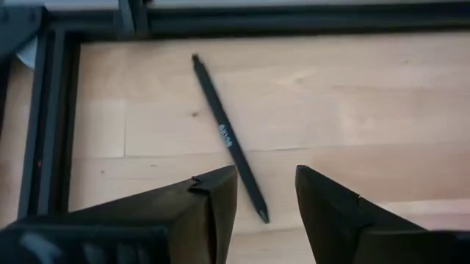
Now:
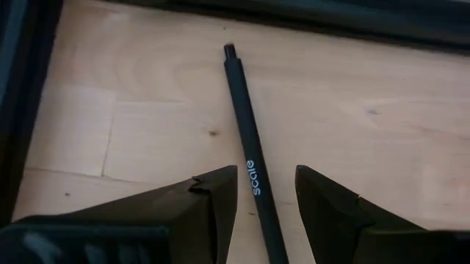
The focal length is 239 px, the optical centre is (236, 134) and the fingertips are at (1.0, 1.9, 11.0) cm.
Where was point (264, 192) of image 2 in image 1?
[234, 144]
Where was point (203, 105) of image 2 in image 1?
[184, 97]
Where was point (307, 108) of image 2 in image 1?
[255, 87]
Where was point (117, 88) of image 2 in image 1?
[125, 96]
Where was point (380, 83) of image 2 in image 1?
[302, 61]
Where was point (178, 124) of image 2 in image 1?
[169, 113]
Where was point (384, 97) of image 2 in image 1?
[306, 70]
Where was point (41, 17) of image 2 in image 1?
[69, 62]
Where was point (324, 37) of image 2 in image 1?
[258, 38]
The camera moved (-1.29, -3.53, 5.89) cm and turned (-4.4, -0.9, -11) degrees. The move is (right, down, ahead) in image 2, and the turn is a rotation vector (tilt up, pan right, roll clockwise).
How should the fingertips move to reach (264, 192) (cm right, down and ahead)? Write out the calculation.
Match in image 1: (234, 144)
Lens distortion: small
With the camera's turn undone = (234, 144) rotated by (4.4, 0.9, 11) degrees = (238, 126)
Shift in y = 126 − 192 = -66 px
Pixels from centre = 126 − 134 = -8 px
Depth = (focal length × move down − pixels from centre × move ahead) ÷ shift = (239 × (-3.53) − (-8) × 5.89) ÷ (-66) = (-843.67 − (-47.12)) ÷ (-66) = -796.55 ÷ (-66) = 12.1 cm
Right of the camera = (x − centre x) × depth ÷ focal length = (264 − 236) × 12.1 ÷ 239 = 1.4 cm
Down from the camera = (y − centre y) × depth ÷ focal length = (192 − 134) × 12.1 ÷ 239 = 2.9 cm
From the fingertips = (right, down, depth) − fingertips = (1.4, 2.9, 12.1) − (1.0, 1.9, 11.0) = (0.4, 1.0, 1.1) cm
Between the fingers? maybe
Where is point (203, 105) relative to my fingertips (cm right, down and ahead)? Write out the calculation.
Match in image 1: (184, 97)
Lens distortion: small
With the camera's turn undone = (184, 97) rotated by (4.4, 0.9, 11) degrees = (197, 69)
Shift in y = 69 − 105 = -36 px
Pixels from centre = 69 − 134 = -65 px
Depth = (focal length × move down − pixels from centre × move ahead) ÷ shift = (239 × (-3.53) − (-65) × 5.89) ÷ (-36) = (-843.67 − (-382.85)) ÷ (-36) = -460.82 ÷ (-36) = 12.8 cm
Right of the camera = (x − centre x) × depth ÷ focal length = (203 − 236) × 12.8 ÷ 239 = -1.8 cm
Down from the camera = (y − centre y) × depth ÷ focal length = (105 − 134) × 12.8 ÷ 239 = -1.6 cm
From the fingertips = (right, down, depth) − fingertips = (-1.8, -1.6, 12.8) − (1.0, 1.9, 11.0) = (-2.8, -3.5, 1.8) cm
Between the fingers? no
